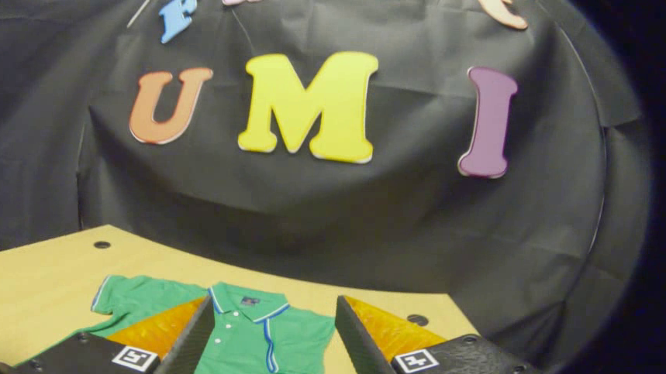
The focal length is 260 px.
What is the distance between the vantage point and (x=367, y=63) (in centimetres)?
56.1

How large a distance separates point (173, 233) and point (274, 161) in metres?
0.437

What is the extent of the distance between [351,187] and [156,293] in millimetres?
521

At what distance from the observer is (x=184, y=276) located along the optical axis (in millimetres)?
490

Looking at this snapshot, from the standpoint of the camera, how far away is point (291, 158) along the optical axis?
61.1 cm

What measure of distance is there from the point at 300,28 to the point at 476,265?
888 mm

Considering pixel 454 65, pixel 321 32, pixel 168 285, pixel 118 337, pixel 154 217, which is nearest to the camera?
pixel 118 337

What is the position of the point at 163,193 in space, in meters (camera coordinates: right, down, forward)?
(-0.521, 0.020, 0.643)

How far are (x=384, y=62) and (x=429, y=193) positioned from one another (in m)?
0.382

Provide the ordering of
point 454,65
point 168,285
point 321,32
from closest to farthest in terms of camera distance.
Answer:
1. point 168,285
2. point 454,65
3. point 321,32

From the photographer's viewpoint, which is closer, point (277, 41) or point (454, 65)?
point (454, 65)

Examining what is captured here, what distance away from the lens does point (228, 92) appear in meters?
0.630

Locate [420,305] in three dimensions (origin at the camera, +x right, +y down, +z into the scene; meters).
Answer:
(0.244, 0.335, 0.544)

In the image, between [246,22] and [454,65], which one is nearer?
[454,65]

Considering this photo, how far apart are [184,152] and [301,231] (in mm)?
431

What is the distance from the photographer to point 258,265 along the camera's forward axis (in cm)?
66.3

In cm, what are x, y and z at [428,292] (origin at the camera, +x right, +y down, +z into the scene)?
(28.6, 32.5, 60.7)

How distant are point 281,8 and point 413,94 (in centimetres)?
52.6

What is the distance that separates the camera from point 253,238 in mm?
649

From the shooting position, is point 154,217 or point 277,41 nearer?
point 277,41

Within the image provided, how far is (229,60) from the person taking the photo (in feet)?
2.068

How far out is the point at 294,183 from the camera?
2.004 ft

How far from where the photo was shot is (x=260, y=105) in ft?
2.021
